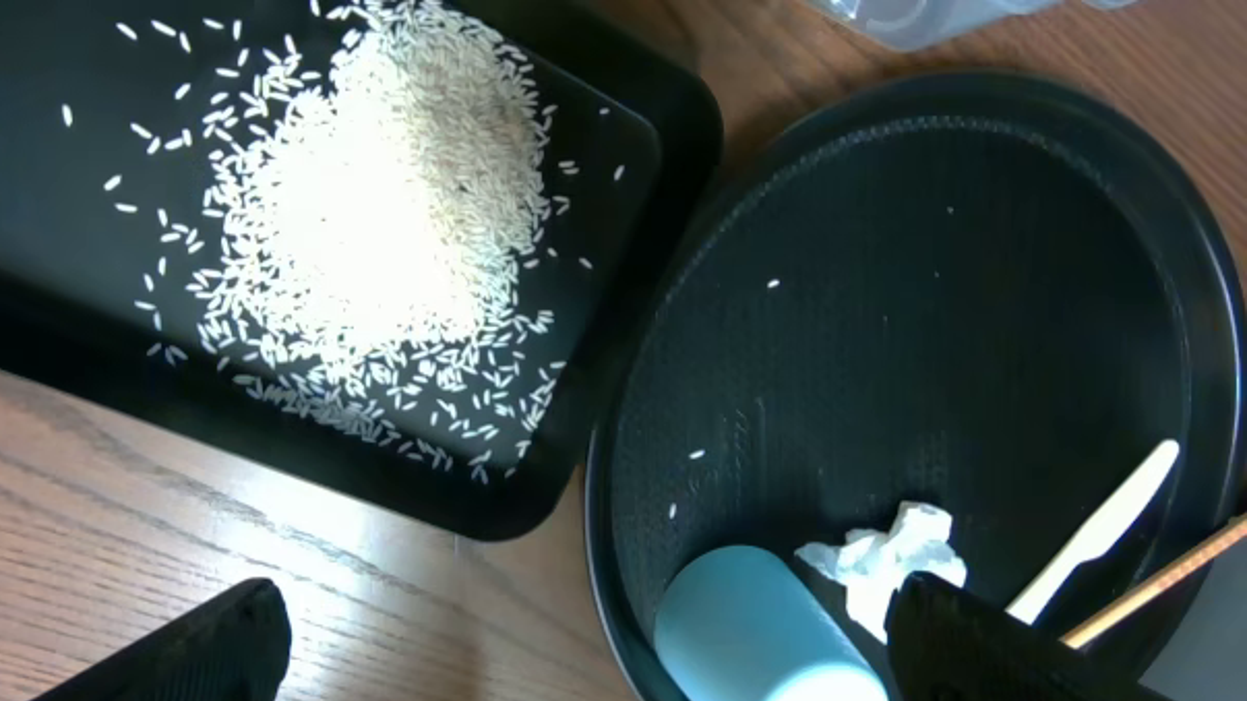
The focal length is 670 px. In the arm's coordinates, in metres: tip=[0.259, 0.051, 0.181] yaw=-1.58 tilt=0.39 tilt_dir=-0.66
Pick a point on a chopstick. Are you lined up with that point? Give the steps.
Chopstick: pixel (1217, 544)
Where the gripper would land: (476, 390)
Error right in the picture ≈ 0.388 m
Error up in the picture ≈ -0.091 m
Picture right, in the arm's axes = (cos(yaw), sin(yaw)) = (cos(-1.58), sin(-1.58)) = (-0.009, -1.000)
Picture up, in the arm's axes = (-sin(yaw), cos(yaw)) = (1.000, -0.009)
Move = error right × picture right + error up × picture up = 0.388 × (-0.009, -1.000) + (-0.091) × (1.000, -0.009) = (-0.094, -0.387) m
New position = tip + move = (0.259, 0.051) + (-0.094, -0.387) = (0.165, -0.336) m
Length of the move = √((-0.094)² + (-0.387)²) = 0.398 m
Lined up (within 0.02 m)? 0.398 ≥ 0.02, so no
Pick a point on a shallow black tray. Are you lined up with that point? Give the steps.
Shallow black tray: pixel (40, 259)
Where the gripper would land: (476, 390)
Error right in the picture ≈ -0.150 m
Error up in the picture ≈ 0.052 m
Picture right, in the arm's axes = (cos(yaw), sin(yaw)) = (cos(-1.58), sin(-1.58)) = (-0.009, -1.000)
Picture up, in the arm's axes = (-sin(yaw), cos(yaw)) = (1.000, -0.009)
Move = error right × picture right + error up × picture up = -0.150 × (-0.009, -1.000) + 0.052 × (1.000, -0.009) = (0.053, 0.150) m
New position = tip + move = (0.259, 0.051) + (0.053, 0.150) = (0.312, 0.201) m
Length of the move = √(0.053² + 0.150²) = 0.159 m
Lined up (within 0.02 m)? 0.159 ≥ 0.02, so no
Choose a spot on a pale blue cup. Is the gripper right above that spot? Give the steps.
Pale blue cup: pixel (762, 660)
Where the gripper would land: (476, 390)
Error right in the picture ≈ 0.100 m
Error up in the picture ≈ -0.095 m
Picture right, in the arm's axes = (cos(yaw), sin(yaw)) = (cos(-1.58), sin(-1.58)) = (-0.009, -1.000)
Picture up, in the arm's axes = (-sin(yaw), cos(yaw)) = (1.000, -0.009)
Move = error right × picture right + error up × picture up = 0.100 × (-0.009, -1.000) + (-0.095) × (1.000, -0.009) = (-0.096, -0.099) m
New position = tip + move = (0.259, 0.051) + (-0.096, -0.099) = (0.163, -0.048) m
Length of the move = √((-0.096)² + (-0.099)²) = 0.138 m
Lined up (within 0.02 m)? 0.138 ≥ 0.02, so no
